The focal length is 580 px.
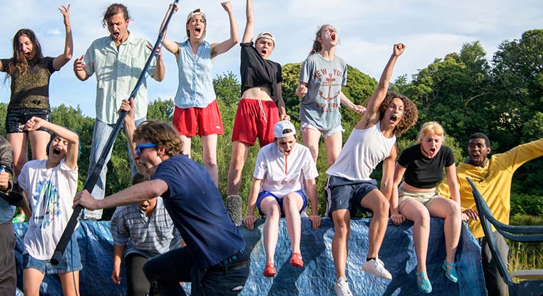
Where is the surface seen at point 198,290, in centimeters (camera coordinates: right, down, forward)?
(-42, 82, 334)

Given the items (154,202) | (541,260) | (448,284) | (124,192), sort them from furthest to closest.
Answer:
(541,260), (448,284), (154,202), (124,192)

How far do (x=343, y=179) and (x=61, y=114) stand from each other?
103ft

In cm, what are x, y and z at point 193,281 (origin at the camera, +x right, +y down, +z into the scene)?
(-46, 79, 338)

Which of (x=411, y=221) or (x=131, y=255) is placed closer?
(x=131, y=255)

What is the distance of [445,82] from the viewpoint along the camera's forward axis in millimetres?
32055

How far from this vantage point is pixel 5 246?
4455 mm

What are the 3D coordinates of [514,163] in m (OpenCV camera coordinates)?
(2.27, 0.14, 5.57)

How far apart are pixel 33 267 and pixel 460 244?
11.4 ft

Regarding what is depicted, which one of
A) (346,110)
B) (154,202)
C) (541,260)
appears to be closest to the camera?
(154,202)

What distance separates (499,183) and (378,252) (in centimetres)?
142

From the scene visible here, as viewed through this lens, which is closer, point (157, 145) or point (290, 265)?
point (157, 145)

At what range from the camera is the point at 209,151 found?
18.9ft

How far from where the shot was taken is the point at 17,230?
4778 mm

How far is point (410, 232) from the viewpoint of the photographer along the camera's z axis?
506cm

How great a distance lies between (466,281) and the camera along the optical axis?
16.3ft

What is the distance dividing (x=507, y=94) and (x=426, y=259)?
2760cm

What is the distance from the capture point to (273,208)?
15.6 ft

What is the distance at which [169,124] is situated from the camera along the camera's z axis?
353cm

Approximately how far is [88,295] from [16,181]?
3.72 ft

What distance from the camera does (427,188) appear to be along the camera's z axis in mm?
5141

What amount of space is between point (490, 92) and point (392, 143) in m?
28.1

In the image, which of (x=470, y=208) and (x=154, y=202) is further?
(x=470, y=208)
